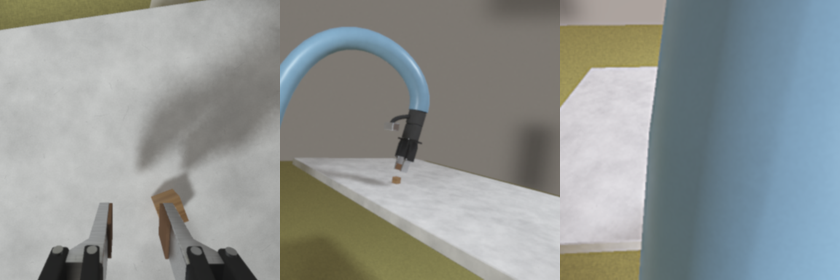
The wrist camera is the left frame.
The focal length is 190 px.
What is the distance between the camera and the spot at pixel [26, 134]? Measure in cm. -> 16.8 cm
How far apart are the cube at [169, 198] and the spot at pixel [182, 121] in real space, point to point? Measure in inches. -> 2.7 in
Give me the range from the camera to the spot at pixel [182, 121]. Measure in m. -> 0.182 m
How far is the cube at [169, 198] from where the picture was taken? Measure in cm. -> 16.5 cm
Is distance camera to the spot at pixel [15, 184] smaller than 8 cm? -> No
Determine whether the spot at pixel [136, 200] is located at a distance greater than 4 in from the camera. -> Yes
